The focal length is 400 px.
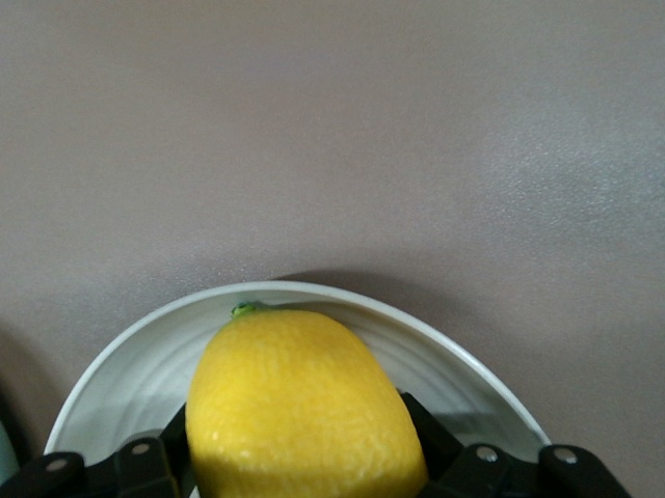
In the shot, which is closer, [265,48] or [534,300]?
[534,300]

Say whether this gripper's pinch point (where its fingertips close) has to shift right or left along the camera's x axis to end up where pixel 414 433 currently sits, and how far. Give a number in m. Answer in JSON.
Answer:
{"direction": "right", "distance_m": 0.033}

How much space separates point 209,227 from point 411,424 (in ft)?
0.35

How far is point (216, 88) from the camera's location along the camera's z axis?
0.17 meters

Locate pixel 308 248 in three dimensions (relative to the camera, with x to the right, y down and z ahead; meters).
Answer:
(-0.010, -0.001, 0.156)

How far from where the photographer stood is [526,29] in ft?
0.46

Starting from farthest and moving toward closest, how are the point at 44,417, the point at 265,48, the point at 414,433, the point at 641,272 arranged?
the point at 44,417 > the point at 265,48 > the point at 641,272 > the point at 414,433

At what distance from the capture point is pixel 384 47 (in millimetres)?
150

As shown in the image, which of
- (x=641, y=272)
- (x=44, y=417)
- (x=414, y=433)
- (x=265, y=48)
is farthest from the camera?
(x=44, y=417)

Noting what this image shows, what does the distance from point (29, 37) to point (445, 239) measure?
0.21 metres

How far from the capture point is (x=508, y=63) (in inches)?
5.57

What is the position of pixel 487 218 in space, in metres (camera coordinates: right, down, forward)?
(0.054, -0.012, 0.143)

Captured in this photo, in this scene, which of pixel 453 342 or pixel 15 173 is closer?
pixel 453 342

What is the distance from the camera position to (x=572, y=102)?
13.7 centimetres

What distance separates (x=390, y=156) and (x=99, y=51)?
0.455 ft

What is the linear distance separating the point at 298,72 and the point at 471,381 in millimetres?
133

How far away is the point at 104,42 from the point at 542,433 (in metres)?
0.23

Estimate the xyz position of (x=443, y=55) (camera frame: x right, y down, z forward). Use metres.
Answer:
(0.039, -0.071, 0.146)

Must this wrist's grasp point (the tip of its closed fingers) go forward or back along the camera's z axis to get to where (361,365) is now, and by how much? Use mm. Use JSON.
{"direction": "back", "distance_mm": 45}

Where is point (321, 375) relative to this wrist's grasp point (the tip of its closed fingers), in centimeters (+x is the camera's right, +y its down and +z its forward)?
(0.7, -2.6, -5.4)

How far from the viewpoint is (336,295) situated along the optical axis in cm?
14.5

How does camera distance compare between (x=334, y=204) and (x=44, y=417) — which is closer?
(x=334, y=204)

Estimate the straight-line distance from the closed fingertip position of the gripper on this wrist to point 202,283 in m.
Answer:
0.06

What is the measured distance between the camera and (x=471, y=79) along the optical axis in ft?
0.47

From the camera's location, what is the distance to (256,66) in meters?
0.16

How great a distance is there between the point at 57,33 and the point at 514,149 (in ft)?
0.67

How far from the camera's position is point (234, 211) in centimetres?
16.3
